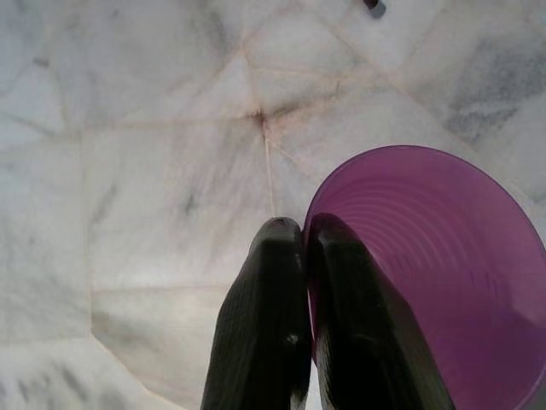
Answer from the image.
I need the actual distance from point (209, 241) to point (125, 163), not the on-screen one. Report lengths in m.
Roughly 0.244 m
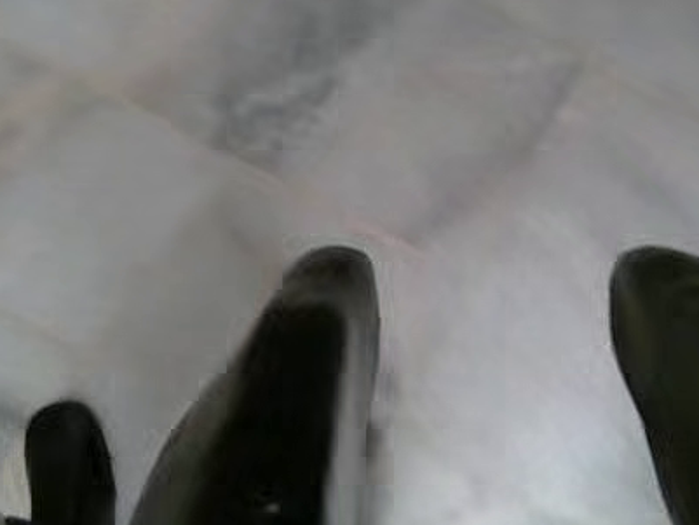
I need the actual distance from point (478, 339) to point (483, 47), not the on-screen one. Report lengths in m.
Roughly 0.287 m
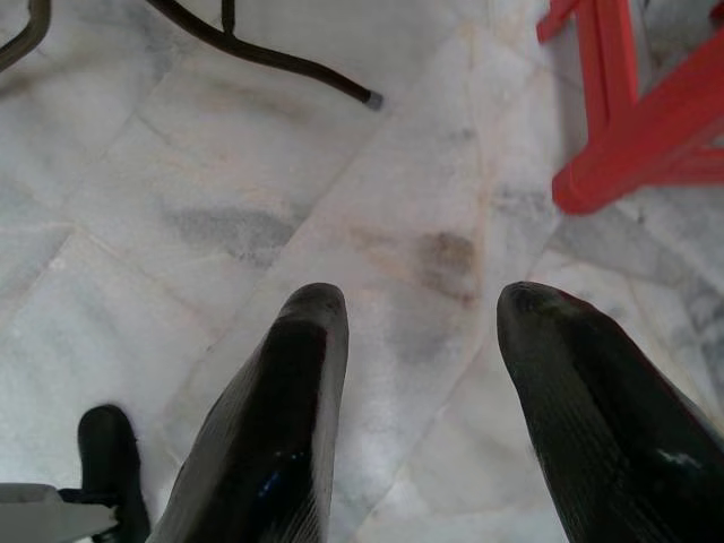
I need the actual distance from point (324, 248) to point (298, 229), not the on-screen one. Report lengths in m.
Roughly 0.049 m
